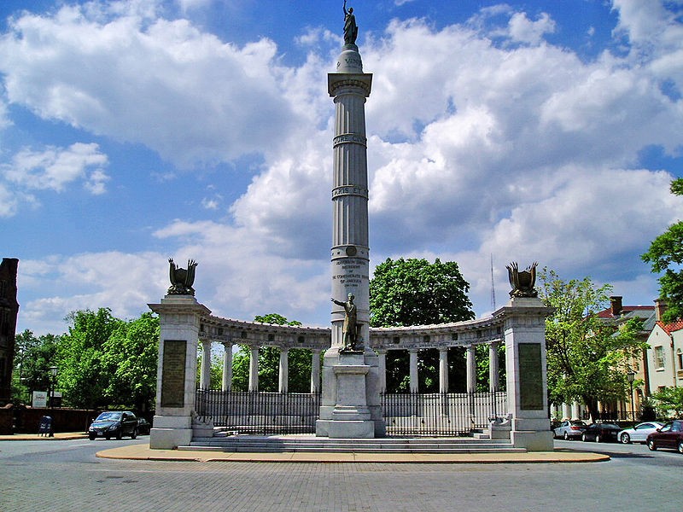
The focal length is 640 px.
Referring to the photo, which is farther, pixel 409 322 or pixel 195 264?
pixel 409 322

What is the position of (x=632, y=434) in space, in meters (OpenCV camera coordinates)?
(17.25, 10.62, 37.88)

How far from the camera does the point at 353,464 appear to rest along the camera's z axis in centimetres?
2044

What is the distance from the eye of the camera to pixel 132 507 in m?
11.9

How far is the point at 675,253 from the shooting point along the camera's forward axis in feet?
114

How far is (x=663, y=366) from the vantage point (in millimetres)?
52250

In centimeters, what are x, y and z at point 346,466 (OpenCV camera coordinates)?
(15, 656, 1989)

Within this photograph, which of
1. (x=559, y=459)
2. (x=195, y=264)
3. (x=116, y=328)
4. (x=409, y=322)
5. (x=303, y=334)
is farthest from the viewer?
(x=116, y=328)

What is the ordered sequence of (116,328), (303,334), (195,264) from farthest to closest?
(116,328) > (303,334) > (195,264)

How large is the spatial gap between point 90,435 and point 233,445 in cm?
1493

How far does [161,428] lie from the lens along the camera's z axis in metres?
24.9

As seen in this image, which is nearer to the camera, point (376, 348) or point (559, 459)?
point (559, 459)

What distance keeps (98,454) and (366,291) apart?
520 inches

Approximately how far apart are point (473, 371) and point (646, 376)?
79.9 ft

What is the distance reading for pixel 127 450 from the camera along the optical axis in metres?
24.2

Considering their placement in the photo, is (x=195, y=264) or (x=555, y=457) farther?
(x=195, y=264)

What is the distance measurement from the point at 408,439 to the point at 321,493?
1199 cm

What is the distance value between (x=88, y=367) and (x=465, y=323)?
36445mm

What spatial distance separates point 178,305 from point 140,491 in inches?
485

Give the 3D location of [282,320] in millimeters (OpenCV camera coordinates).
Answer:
(-5962, 6477, 64125)

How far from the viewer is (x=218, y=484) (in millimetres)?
15375

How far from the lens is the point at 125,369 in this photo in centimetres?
5459

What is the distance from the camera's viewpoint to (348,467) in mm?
19625
